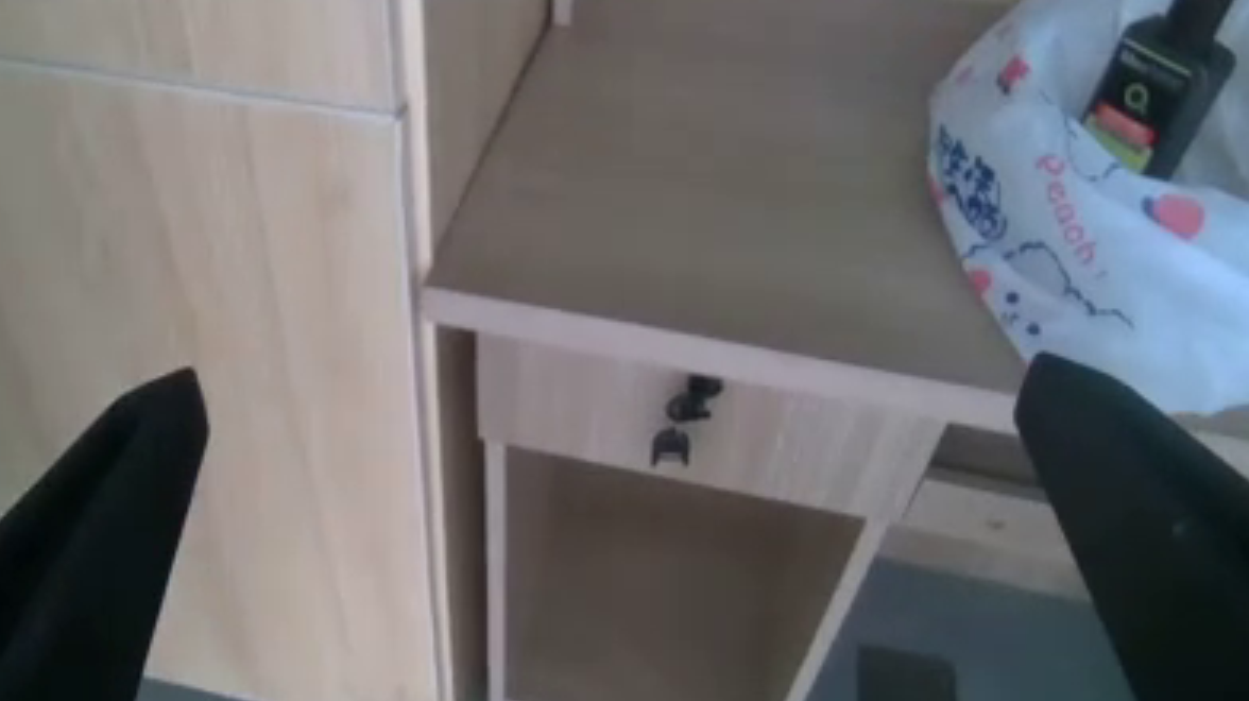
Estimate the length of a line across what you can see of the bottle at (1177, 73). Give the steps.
Actual span ≈ 6.0 cm
Edge pixels: (1119, 40), (1215, 96)
Span in the image = √((1215 - 1119)² + (96 - 40)²) = 111 px
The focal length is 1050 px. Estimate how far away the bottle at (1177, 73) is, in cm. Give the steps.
Distance = focal length × actual span / span in the image = 1050 × 6.0 / 111 = 56.8 cm
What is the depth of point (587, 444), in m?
0.638
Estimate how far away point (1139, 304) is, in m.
0.495
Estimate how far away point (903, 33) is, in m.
0.732
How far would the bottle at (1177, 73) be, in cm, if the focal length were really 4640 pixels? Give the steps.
Distance = focal length × actual span / span in the image = 4640 × 6.0 / 111 = 250.8 cm
